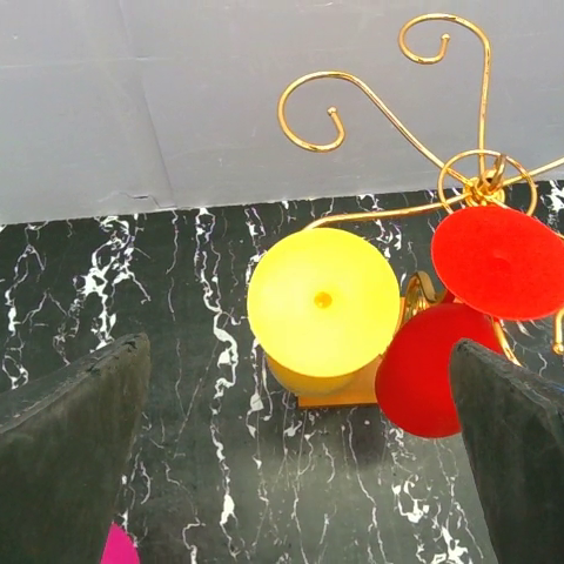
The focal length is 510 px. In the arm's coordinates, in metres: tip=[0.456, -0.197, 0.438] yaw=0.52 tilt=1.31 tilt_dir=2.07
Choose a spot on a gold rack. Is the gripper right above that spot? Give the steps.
Gold rack: pixel (484, 179)
Going straight down, the gripper lands at: (279, 473)
Gap right in the image ~ 0.108 m
Gap up in the image ~ 0.127 m
Image right, in the arm's axes = (cos(yaw), sin(yaw)) = (cos(0.52), sin(0.52)) = (0.868, 0.497)
Image up, in the arm's axes = (-sin(yaw), cos(yaw)) = (-0.497, 0.868)
Move = gap right * image right + gap up * image up = 0.108 * (0.868, 0.497) + 0.127 * (-0.497, 0.868) = (0.031, 0.164) m
Target = tip + move = (0.456, -0.197) + (0.031, 0.164) = (0.487, -0.033) m
Distance to move = sqrt(0.031**2 + 0.164**2) = 0.167 m
Lined up (within 0.02 m)? 0.167 >= 0.02, so no
